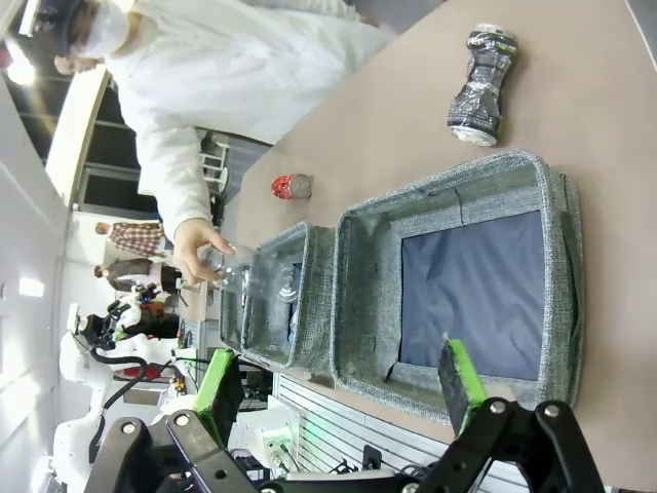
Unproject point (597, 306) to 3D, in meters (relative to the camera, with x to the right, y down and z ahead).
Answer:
(0.230, 0.045, 0.257)

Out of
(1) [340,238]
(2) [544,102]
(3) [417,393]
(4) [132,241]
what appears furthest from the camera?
(4) [132,241]

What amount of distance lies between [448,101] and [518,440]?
17.51 inches

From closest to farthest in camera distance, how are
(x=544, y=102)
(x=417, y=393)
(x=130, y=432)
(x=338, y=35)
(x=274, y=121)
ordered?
(x=130, y=432), (x=544, y=102), (x=417, y=393), (x=338, y=35), (x=274, y=121)

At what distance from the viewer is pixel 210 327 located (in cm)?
246.1

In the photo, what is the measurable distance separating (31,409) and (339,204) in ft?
15.321

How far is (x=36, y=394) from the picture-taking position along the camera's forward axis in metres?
3.309

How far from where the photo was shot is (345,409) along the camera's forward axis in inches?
31.61

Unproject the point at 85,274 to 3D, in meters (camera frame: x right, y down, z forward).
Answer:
(-3.669, 0.316, 4.774)

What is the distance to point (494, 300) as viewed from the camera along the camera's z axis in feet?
1.148

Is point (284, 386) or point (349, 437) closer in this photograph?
point (349, 437)

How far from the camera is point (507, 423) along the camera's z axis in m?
0.089

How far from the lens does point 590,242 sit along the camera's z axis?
270 millimetres

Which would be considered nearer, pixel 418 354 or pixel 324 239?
pixel 418 354

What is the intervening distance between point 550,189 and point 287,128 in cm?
77.8

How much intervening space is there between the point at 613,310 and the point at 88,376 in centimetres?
120.1

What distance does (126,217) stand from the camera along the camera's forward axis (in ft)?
16.774

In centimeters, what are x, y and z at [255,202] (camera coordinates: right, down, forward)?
(-22.0, -15.1, 108.4)

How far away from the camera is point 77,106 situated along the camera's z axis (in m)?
4.442

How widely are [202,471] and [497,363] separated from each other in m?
0.333

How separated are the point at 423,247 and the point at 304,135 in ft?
1.634

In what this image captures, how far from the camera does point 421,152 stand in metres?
0.478

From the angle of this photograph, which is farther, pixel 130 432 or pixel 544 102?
pixel 544 102
